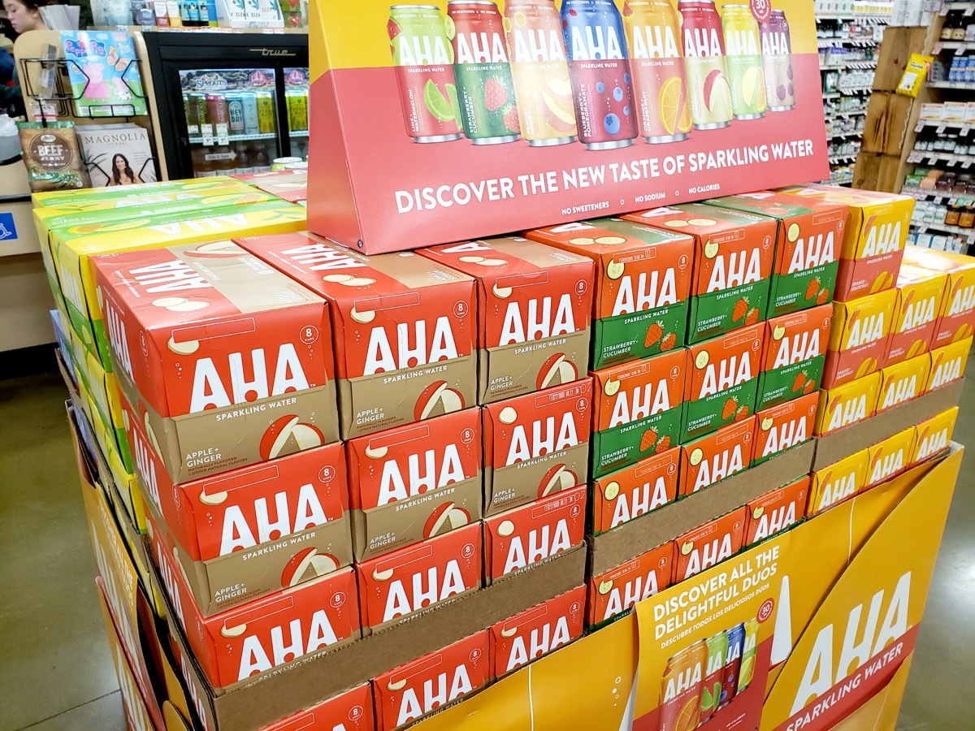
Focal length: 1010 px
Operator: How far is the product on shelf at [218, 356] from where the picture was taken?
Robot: 75.7 centimeters
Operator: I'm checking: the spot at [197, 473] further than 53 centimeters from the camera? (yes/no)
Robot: yes
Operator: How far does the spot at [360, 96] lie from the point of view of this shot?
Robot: 89.5 centimeters
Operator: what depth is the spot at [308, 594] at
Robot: 83.6 centimeters
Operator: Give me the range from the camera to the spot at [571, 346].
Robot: 91.0 centimeters
